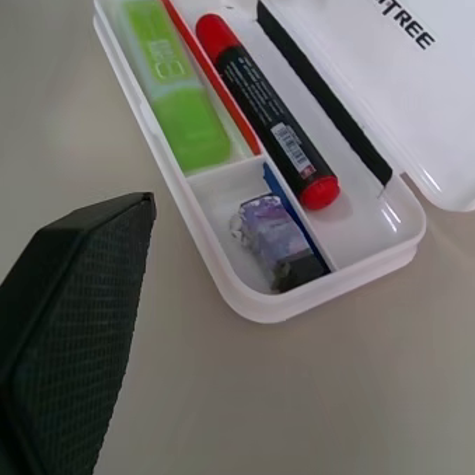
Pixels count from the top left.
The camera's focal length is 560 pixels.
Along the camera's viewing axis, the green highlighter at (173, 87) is 26.7 centimetres out.
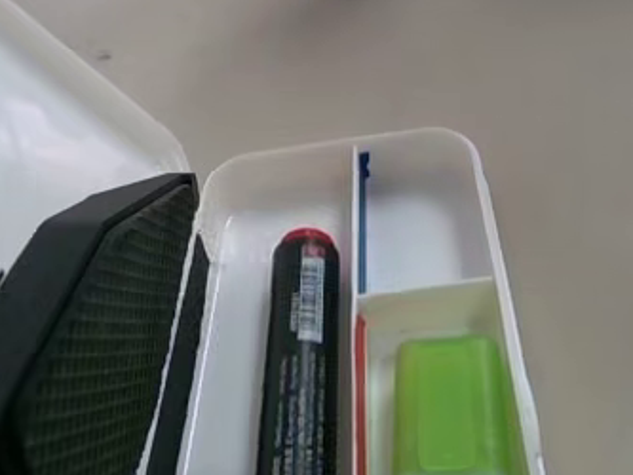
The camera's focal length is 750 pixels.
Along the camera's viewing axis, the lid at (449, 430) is 16.9 centimetres out.
